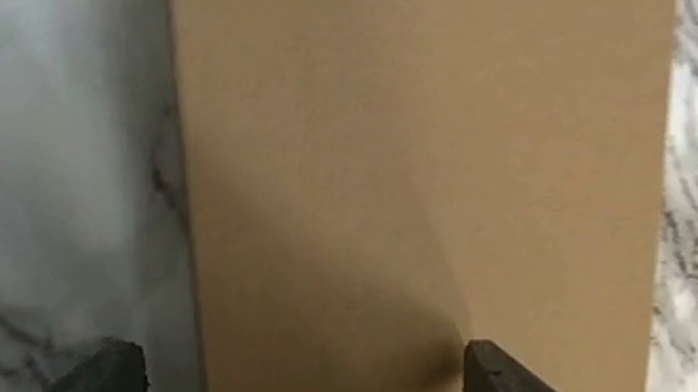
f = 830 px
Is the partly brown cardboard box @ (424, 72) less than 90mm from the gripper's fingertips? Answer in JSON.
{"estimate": true}
